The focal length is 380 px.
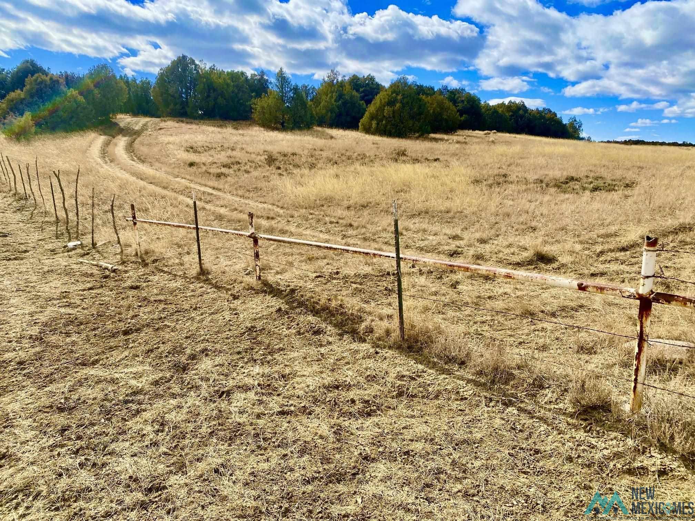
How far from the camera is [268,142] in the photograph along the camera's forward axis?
31000mm

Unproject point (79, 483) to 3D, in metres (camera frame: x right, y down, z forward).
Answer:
(-2.17, 1.81, 3.10)

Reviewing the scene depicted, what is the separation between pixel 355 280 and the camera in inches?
294

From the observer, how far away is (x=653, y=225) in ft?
32.2

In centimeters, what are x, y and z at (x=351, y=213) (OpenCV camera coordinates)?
(12, -157, 1266)

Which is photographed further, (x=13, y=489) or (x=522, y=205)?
(x=522, y=205)

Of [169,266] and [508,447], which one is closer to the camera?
[508,447]

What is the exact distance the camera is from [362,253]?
208 inches

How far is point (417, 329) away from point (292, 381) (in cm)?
181

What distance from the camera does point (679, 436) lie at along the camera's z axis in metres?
3.12

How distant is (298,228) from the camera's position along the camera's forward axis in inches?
452

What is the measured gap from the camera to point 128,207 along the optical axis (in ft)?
45.0

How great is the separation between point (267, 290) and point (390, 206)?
7.38 m

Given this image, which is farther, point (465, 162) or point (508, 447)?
point (465, 162)

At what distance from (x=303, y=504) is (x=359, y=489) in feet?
1.42

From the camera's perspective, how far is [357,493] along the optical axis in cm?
292

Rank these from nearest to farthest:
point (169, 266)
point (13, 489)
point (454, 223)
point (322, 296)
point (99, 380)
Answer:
point (13, 489) → point (99, 380) → point (322, 296) → point (169, 266) → point (454, 223)

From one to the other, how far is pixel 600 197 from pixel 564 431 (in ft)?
41.5

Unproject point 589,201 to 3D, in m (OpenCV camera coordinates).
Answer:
(8.08, -1.98, 12.80)

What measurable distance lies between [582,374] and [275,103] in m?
49.3

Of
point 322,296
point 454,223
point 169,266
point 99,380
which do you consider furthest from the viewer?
point 454,223

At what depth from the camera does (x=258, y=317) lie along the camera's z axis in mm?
5922

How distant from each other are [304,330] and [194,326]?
5.51 feet
